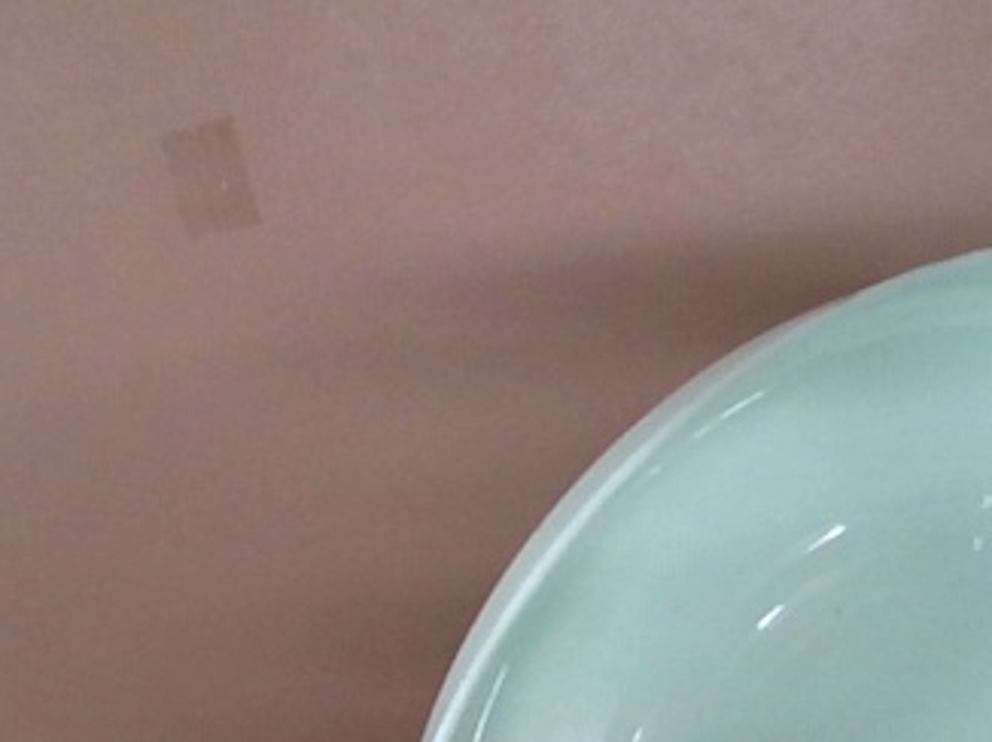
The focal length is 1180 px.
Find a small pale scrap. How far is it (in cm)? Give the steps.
Pixel: (202, 156)
Endpoints: (195, 124), (224, 230)
Apparent size = sqrt((224 - 195)^2 + (230 - 124)^2) = 110 px
Physical size ≈ 2.9 cm
Depth = focal length * physical size / apparent size = 1180 * 2.9 / 110 = 31.1 cm
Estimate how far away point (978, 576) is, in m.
0.18
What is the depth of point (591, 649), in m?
0.16
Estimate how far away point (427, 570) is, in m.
0.35
